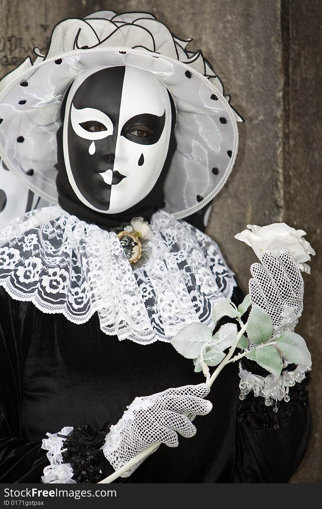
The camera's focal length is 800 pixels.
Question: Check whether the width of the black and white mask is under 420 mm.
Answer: Yep.

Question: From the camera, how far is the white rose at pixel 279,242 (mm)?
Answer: 1161

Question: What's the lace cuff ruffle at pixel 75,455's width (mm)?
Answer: 122

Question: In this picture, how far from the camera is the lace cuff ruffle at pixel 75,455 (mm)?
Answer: 1129

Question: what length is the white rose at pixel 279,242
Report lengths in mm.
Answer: 115

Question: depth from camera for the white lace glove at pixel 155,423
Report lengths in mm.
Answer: 1089

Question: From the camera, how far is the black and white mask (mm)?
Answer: 1288

